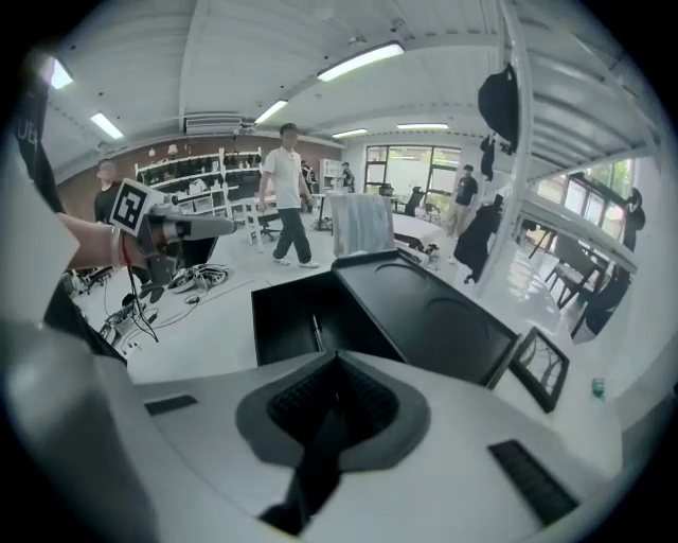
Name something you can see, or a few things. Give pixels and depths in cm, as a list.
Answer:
- box (296,312): 25.1 cm
- thin pen (316,330): 23.9 cm

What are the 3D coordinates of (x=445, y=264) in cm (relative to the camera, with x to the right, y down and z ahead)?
(160.9, -13.4, 221.4)

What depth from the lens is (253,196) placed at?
2.449 metres

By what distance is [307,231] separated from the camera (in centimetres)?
326.2

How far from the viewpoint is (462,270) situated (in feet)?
1.591

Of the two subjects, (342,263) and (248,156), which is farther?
(248,156)

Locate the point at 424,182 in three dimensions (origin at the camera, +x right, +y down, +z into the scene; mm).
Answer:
(2693, -2946, 4448)

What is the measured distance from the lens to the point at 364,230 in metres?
1.022

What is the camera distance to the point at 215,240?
0.232m

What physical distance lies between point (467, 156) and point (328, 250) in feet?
16.303

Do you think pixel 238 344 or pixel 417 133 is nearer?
pixel 238 344

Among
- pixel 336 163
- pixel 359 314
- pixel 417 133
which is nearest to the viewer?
pixel 359 314

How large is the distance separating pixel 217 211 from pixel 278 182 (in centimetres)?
308.5

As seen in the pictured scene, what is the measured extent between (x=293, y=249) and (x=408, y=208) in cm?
266.8

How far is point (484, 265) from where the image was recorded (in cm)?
37.6

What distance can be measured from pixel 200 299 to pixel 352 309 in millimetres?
1877

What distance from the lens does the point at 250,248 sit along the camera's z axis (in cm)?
244.8

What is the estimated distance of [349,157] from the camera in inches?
206.72
